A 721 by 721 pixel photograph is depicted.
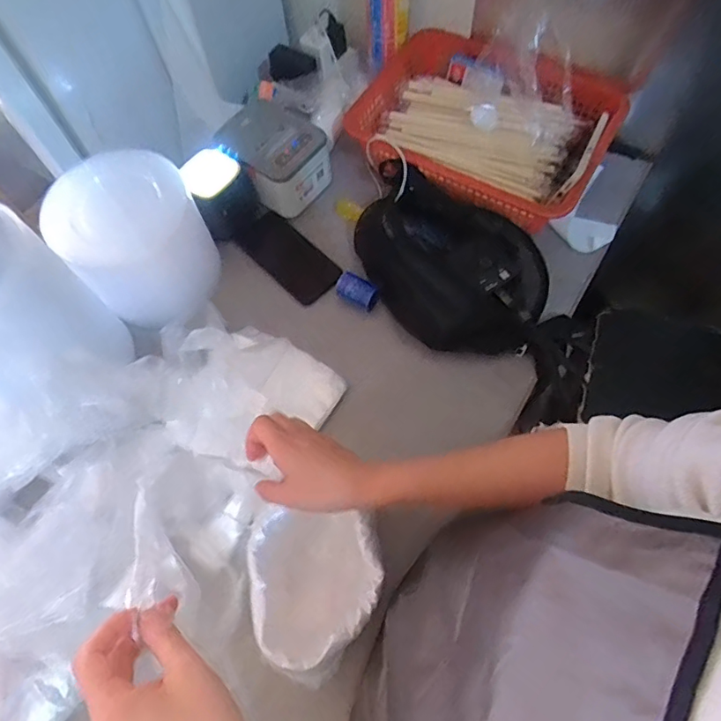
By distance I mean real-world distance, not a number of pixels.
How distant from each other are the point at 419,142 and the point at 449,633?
658 millimetres

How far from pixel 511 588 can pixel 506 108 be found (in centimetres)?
66.9

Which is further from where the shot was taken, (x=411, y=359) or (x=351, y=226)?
(x=351, y=226)

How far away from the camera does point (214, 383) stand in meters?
0.56

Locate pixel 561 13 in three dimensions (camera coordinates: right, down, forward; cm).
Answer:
(25.9, -44.6, 66.4)

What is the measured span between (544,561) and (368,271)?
497mm

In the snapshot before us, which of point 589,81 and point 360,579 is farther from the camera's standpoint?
point 589,81

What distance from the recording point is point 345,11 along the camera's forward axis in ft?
2.73

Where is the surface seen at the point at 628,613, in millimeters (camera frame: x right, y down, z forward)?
(123, 116, 238)

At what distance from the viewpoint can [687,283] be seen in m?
1.05

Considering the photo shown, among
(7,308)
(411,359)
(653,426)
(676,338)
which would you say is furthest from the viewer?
(676,338)

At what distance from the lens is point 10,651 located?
1.440 ft

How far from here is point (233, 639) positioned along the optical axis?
533mm

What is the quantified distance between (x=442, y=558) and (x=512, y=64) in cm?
62.7

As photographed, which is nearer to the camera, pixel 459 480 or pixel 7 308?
pixel 459 480

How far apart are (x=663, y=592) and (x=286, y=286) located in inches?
22.94

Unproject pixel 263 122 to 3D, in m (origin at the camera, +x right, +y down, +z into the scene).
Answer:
(-0.136, -0.332, 0.723)

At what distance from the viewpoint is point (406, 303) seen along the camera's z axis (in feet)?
2.25

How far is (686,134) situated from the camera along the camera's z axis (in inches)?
30.68

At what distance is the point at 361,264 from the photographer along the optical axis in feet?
2.35

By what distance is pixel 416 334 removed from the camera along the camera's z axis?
2.197ft

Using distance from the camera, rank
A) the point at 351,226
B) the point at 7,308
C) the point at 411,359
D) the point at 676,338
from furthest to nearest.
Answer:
the point at 676,338, the point at 351,226, the point at 411,359, the point at 7,308

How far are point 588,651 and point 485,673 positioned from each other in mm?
66
